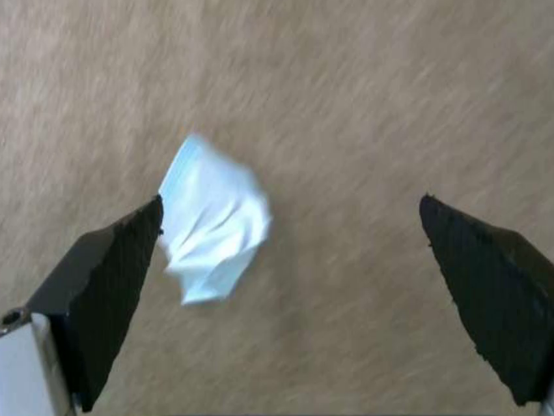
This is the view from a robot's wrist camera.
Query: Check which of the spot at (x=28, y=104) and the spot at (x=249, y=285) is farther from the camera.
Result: That would be the spot at (x=28, y=104).
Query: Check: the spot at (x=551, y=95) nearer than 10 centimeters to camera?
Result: No.
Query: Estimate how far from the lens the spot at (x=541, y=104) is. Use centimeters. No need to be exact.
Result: Somewhere near 25 centimeters.
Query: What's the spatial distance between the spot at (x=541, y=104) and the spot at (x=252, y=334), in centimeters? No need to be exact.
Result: Roughly 26 centimeters.
